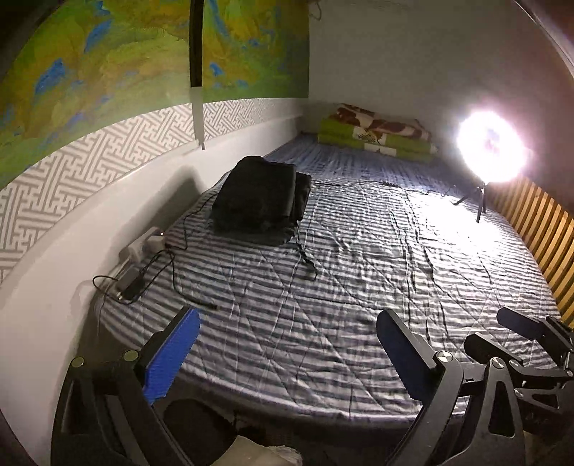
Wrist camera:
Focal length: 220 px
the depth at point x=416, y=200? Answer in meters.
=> 0.779 m
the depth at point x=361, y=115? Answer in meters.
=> 1.261 m
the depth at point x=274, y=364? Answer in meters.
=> 0.324 m
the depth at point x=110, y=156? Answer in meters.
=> 0.349 m
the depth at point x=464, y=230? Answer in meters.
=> 0.609 m
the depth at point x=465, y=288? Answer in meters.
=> 0.416 m
